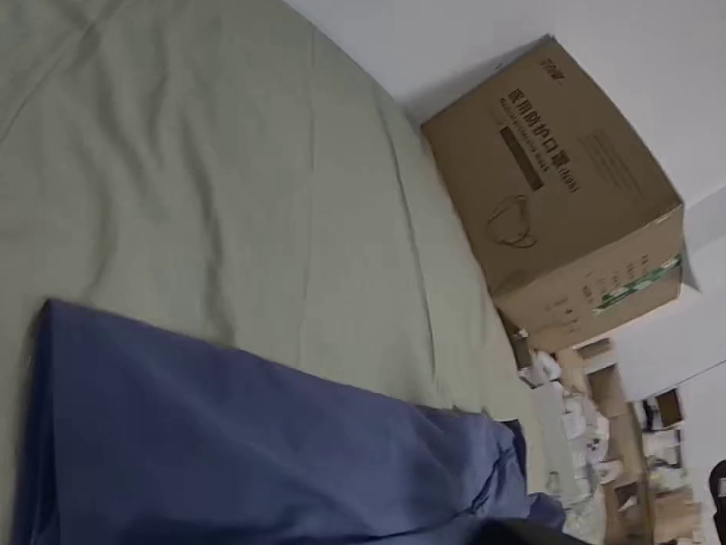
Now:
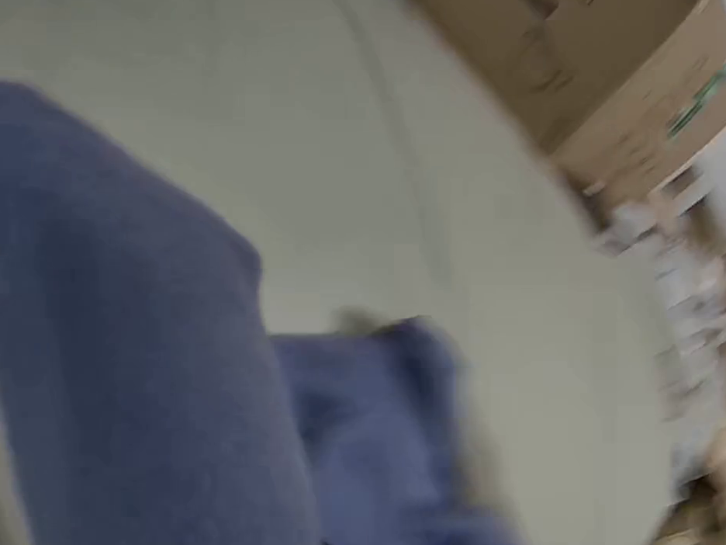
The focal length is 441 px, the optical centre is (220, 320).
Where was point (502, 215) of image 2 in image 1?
[459, 332]
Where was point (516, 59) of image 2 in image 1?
[496, 214]
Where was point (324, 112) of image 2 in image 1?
[370, 214]
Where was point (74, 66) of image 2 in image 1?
[227, 99]
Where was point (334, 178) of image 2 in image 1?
[374, 267]
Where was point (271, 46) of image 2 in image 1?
[341, 145]
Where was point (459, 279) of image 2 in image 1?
[433, 369]
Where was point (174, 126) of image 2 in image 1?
[291, 185]
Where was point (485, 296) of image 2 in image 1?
[445, 387]
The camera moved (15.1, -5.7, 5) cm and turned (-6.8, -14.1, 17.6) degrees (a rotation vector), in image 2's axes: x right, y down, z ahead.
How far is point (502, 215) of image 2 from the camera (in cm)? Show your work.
Match in image 1: (459, 332)
Lens distortion: too large to triangulate
Depth by eye ≈ 48.0 cm
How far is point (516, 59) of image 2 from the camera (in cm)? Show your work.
Match in image 1: (496, 214)
Lens distortion: too large to triangulate
Depth by eye ≈ 61.9 cm
